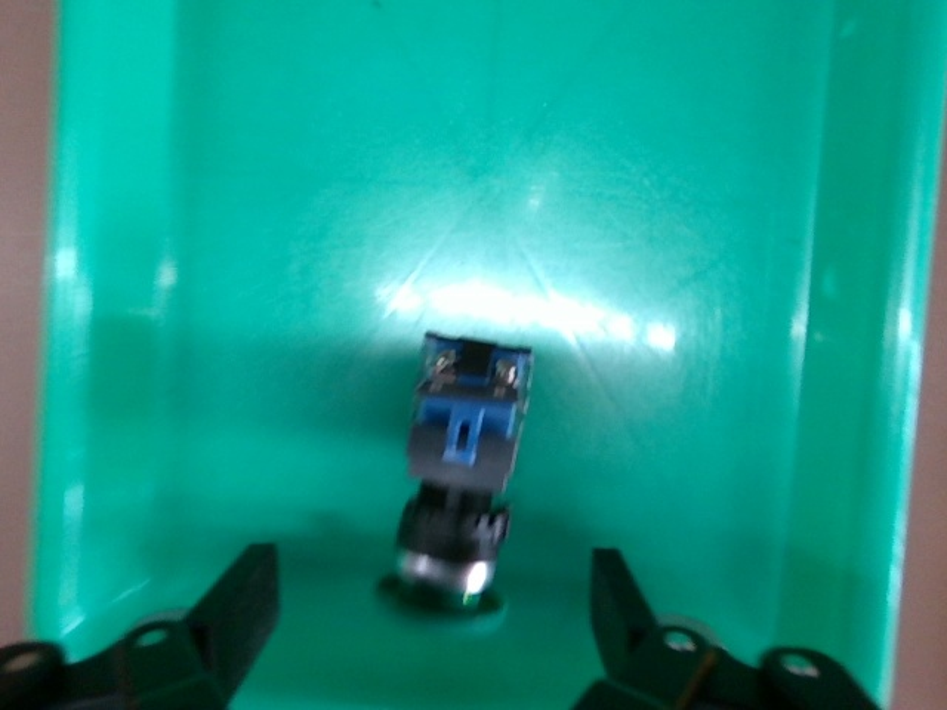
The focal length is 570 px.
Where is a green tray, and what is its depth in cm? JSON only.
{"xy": [267, 224], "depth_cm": 18.9}
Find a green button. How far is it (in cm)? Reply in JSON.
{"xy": [466, 474], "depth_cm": 15.3}
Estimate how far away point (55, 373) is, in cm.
16.8
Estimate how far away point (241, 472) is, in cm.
19.1
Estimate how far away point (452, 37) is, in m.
0.185
